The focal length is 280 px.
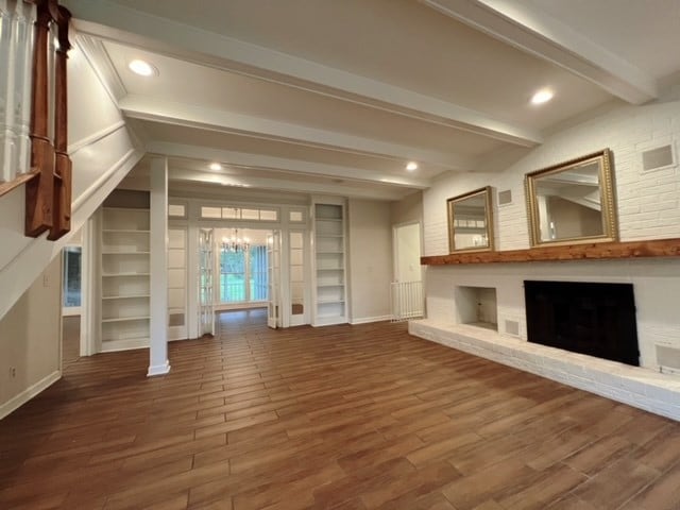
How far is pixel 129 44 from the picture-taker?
1758mm

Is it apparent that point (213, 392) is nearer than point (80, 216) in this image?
No

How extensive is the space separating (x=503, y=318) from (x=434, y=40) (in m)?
3.47

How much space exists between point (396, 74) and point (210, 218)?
4.36 meters

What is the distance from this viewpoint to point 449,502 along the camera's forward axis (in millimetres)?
1473

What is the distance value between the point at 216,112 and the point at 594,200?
4.02 metres

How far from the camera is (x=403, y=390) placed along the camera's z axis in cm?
278

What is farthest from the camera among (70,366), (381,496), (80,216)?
(70,366)

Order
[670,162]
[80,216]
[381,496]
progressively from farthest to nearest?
[670,162] → [80,216] → [381,496]

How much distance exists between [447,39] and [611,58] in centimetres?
135

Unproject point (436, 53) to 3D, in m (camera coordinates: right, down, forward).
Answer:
(0.71, -1.50, 2.09)

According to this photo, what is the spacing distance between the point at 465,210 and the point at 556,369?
8.18 feet

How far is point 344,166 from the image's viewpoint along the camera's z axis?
4395 mm

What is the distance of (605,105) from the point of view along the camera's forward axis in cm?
287

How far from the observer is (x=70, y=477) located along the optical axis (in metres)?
1.71

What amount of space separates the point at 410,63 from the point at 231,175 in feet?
11.0

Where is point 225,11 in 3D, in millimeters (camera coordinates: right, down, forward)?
(-694, -1481, 1705)

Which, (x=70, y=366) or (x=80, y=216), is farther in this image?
(x=70, y=366)

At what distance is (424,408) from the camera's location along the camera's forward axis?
242 cm

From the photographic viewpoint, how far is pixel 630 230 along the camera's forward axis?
2.72 metres

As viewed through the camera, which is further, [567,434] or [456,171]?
[456,171]

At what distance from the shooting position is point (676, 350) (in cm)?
245

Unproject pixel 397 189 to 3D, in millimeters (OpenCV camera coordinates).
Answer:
(1211, -1367, 5871)
